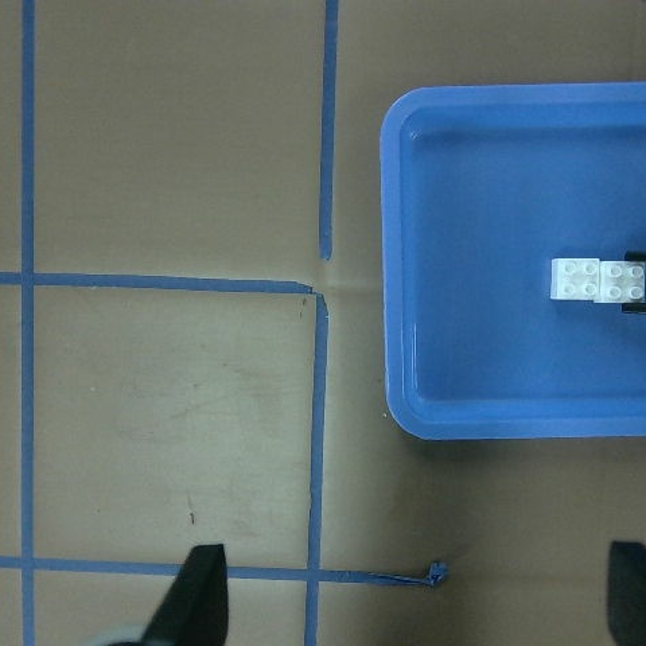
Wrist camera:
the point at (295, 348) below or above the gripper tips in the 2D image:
Above.
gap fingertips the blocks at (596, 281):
37 cm.
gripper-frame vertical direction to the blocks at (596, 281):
Up.
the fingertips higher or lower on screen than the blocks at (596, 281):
Lower.
